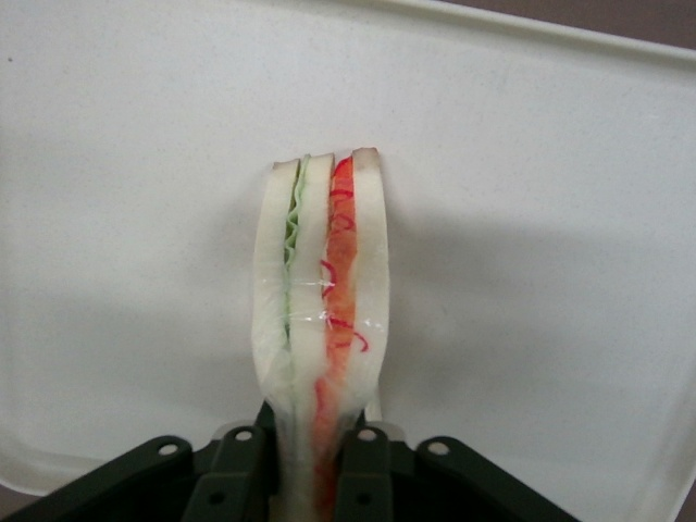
Is point (593, 452) or is the tray at (545, 216) the farther one from the camera?
Answer: point (593, 452)
Looking at this photo, what's the depth of the sandwich at (320, 294)? I need it in cm. Leave out the unit.
Answer: 13.9
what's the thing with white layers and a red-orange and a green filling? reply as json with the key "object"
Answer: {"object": "sandwich"}
Depth to point (300, 95), please. I need it in cm. Leave out the unit.
Answer: 18.0
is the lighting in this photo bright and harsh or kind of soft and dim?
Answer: soft and a bit dim
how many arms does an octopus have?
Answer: eight arms
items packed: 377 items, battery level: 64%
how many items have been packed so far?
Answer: 377 items
What distance separates point (261, 143) from the camera? I need it in cm. Leave out the unit.
Answer: 18.6
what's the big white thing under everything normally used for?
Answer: it's a tray, normally used for holding or carrying things like food.
